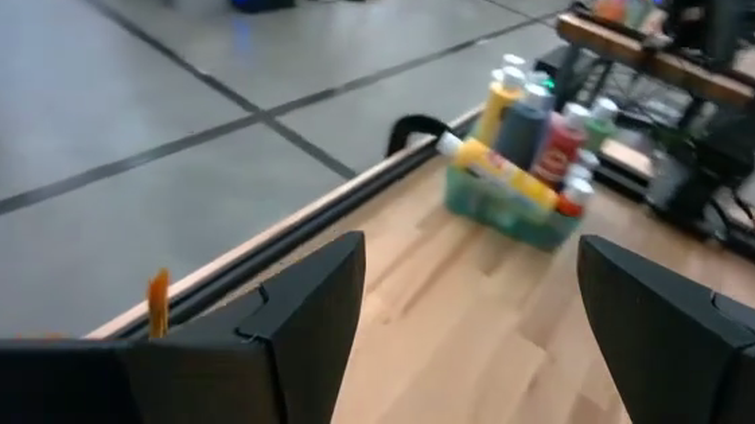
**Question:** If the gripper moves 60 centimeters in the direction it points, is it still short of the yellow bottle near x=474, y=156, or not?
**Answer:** No.

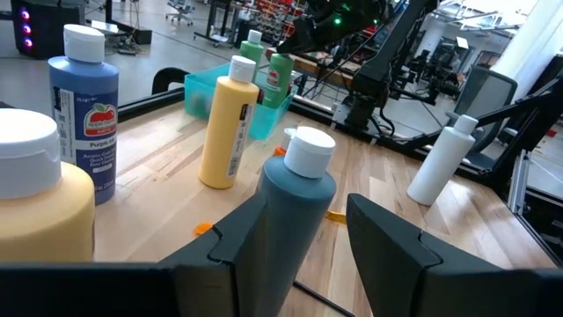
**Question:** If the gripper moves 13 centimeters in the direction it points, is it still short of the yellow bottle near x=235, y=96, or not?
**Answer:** Yes.

